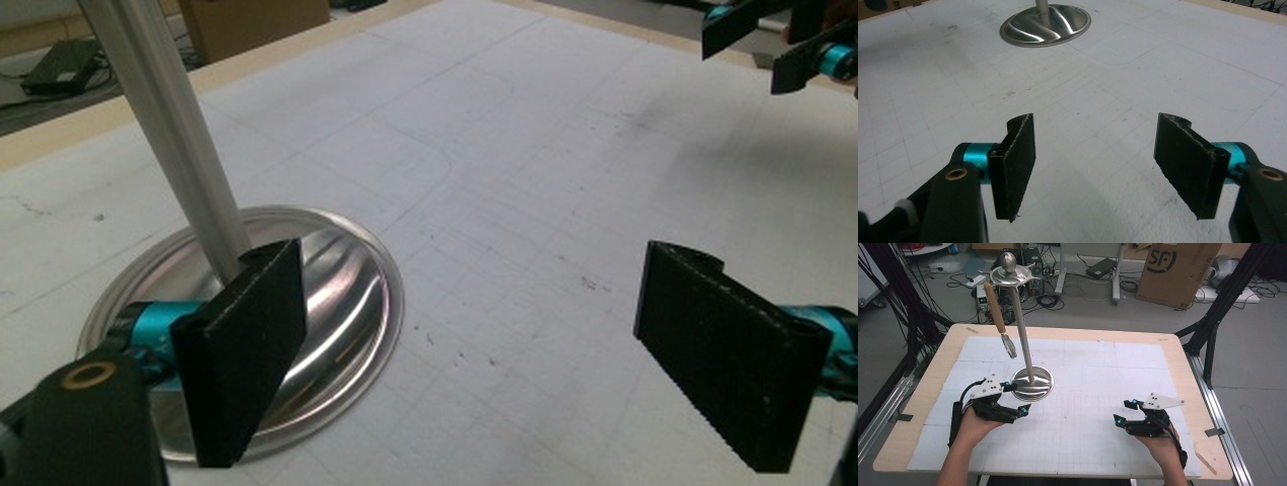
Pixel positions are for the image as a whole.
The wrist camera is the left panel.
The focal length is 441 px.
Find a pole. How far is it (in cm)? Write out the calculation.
Pixel: (166, 133)
Endpoints: (150, 143), (203, 117)
Span in the image = √((203 - 150)² + (143 - 117)²) = 59 px
Physical span ≈ 1.9 cm
Distance from the camera = focal length × physical span / span in the image = 441 × 1.9 / 59 = 14.2 cm
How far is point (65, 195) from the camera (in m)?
0.271
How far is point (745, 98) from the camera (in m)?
0.402
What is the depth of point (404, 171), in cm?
30.1
